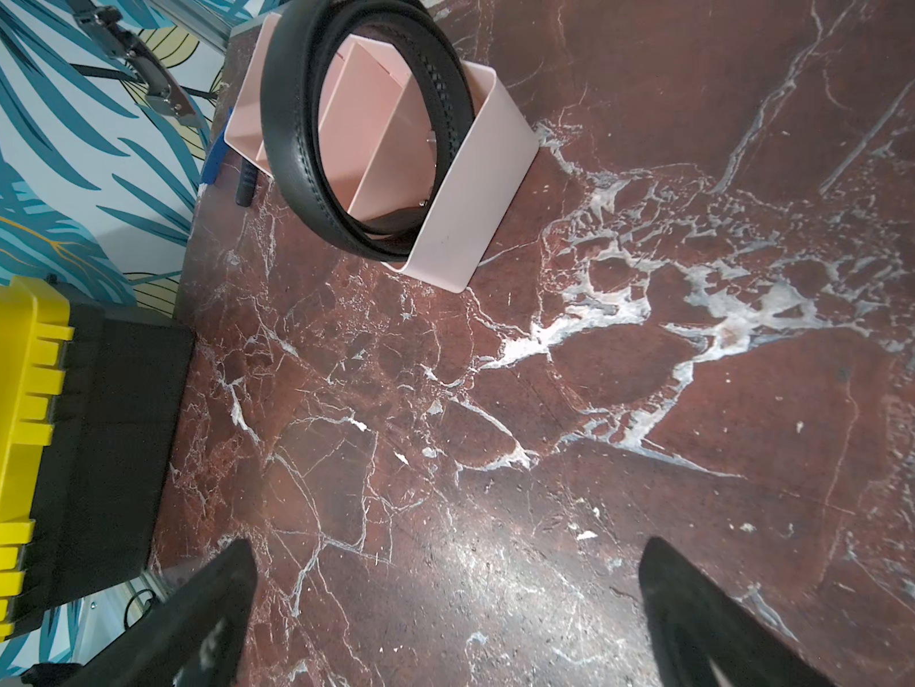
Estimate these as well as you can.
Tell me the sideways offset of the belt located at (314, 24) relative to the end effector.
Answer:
Left: 5.6 centimetres.
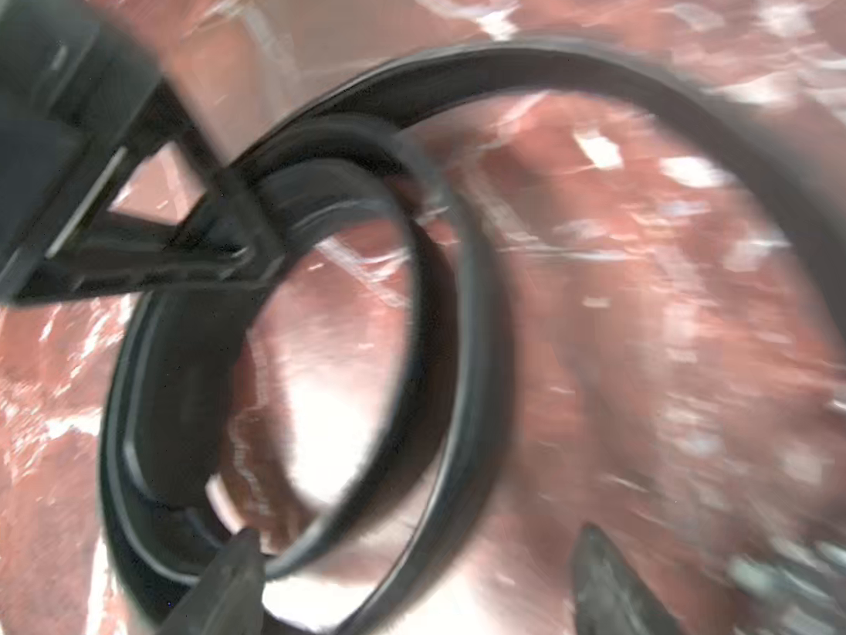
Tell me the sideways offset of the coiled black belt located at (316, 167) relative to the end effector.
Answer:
Left: 3.3 centimetres.
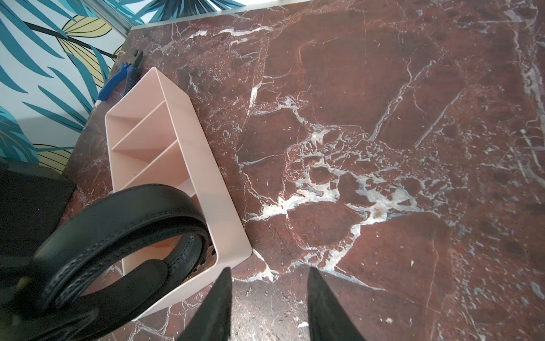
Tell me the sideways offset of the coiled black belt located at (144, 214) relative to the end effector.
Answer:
Left: 8.5 centimetres.
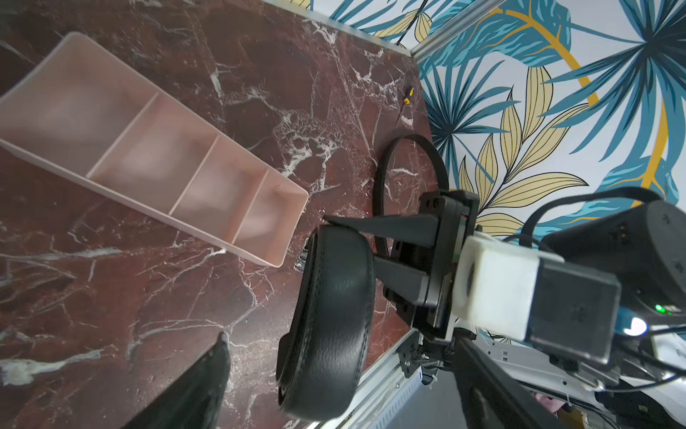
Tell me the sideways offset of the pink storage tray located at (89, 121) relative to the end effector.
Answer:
Left: 29.5 centimetres.
